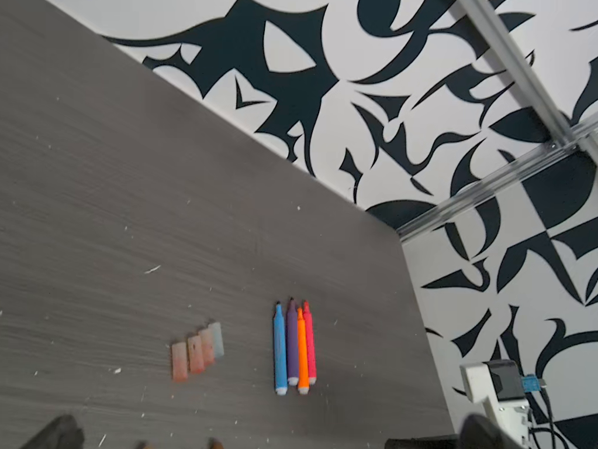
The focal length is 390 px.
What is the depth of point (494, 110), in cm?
80.7
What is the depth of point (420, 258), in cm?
104.0
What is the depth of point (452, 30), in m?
0.672
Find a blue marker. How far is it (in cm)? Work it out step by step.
Position in the image: (280, 328)
Opposite edges: (278, 303), (281, 394)
Span in the image = √((281 - 278)² + (394 - 303)²) = 91 px
Real span ≈ 11.8 cm
Depth = focal length · real span / span in the image = 390 · 11.8 / 91 = 50.6 cm
